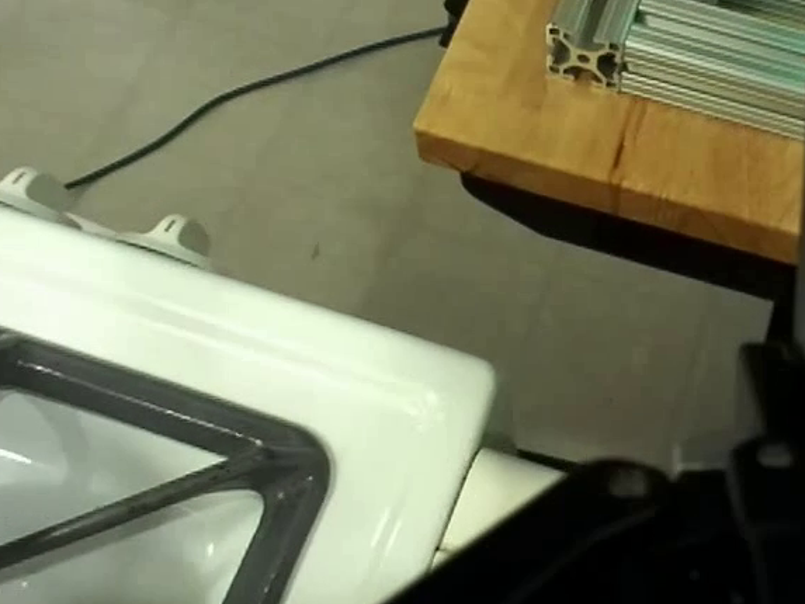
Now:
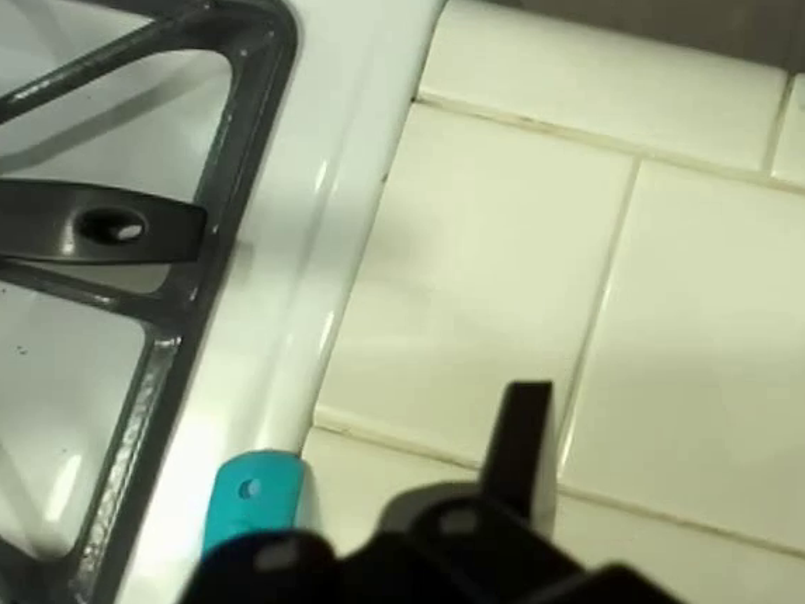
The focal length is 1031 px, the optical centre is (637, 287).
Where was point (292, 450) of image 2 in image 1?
out of view
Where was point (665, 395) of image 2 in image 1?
out of view
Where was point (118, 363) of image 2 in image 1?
out of view
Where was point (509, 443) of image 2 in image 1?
on the gripper
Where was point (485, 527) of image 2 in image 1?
on the gripper
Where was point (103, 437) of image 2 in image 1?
out of view
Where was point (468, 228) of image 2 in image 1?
out of view
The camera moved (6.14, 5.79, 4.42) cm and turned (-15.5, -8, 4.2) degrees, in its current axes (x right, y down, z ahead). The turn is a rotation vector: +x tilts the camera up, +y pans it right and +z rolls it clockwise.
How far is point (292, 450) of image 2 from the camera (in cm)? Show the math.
Match in image 1: out of view, so can't triangulate
Depth ≈ 33.3 cm
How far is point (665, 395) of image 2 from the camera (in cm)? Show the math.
Match in image 1: out of view, so can't triangulate
Depth ≈ 32.8 cm
